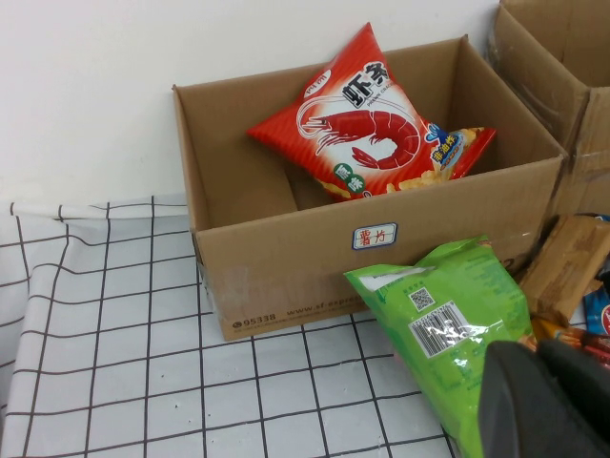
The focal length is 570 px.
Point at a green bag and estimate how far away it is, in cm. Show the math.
Pixel: (443, 305)
Opposite edges: (409, 368), (524, 294)
Size in the image = √((524 − 409)² + (368 − 294)²) = 137 px
Physical size ≈ 10.2 cm
Distance from the camera = focal length × physical size ÷ size in the image = 570 × 10.2 ÷ 137 = 42.4 cm
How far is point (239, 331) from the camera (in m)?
0.535
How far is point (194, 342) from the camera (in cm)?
54.7
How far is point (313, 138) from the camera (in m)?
0.561
